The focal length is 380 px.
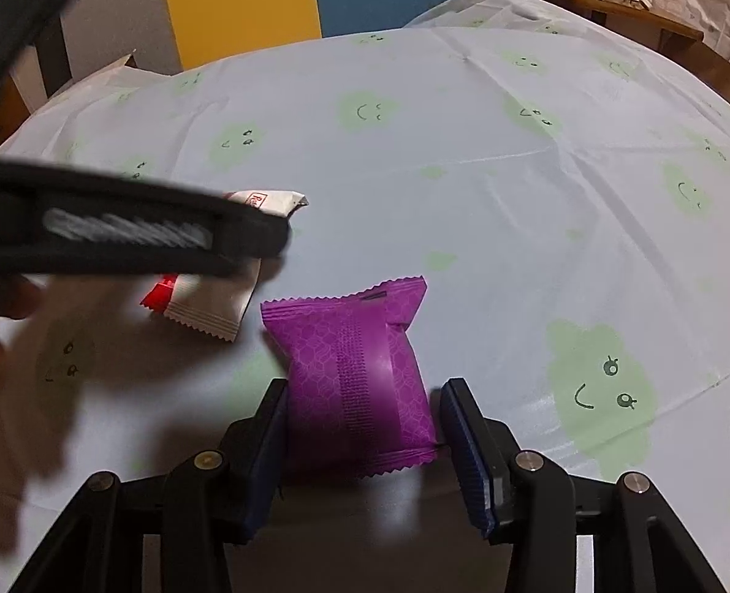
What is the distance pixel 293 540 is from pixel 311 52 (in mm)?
426

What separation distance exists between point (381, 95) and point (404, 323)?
0.746ft

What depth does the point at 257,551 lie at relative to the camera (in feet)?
0.326

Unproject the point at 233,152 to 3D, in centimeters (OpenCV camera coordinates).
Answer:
(-9.1, -10.0, 23.8)

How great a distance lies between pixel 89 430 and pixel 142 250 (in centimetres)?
11.9

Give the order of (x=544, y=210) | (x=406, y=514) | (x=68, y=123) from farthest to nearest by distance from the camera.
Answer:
(x=68, y=123), (x=544, y=210), (x=406, y=514)

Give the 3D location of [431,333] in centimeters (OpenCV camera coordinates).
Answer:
(2.5, 1.4, 14.3)

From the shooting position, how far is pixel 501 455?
0.078 metres

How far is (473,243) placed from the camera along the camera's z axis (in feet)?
0.551

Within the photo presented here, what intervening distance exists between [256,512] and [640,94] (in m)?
0.438

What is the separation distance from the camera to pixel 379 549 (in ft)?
0.322

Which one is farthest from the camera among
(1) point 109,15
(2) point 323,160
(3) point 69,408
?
(1) point 109,15

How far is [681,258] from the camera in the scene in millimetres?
150

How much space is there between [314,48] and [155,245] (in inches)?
15.56

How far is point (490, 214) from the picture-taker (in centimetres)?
17.8

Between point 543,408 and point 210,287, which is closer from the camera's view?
point 543,408

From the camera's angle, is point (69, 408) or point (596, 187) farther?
point (596, 187)

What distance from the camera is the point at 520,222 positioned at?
0.174 meters

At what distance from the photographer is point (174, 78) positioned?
0.372m

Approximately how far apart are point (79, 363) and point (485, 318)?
19.1 cm

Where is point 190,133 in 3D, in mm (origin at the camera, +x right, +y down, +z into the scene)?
(-144, -133, 268)

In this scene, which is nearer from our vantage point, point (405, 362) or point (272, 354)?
point (405, 362)

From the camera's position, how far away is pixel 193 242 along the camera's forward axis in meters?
0.076
